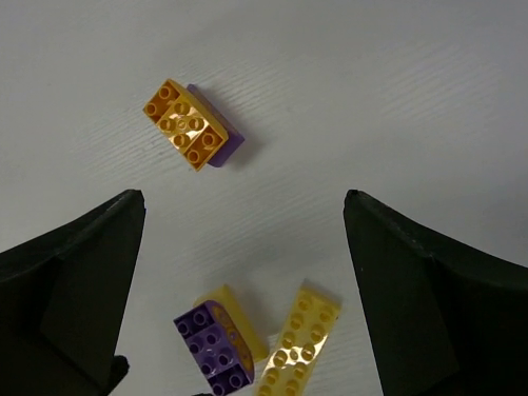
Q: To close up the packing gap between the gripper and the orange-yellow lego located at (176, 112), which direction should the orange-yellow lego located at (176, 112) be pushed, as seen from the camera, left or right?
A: right
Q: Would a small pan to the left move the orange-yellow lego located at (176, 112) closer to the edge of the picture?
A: no
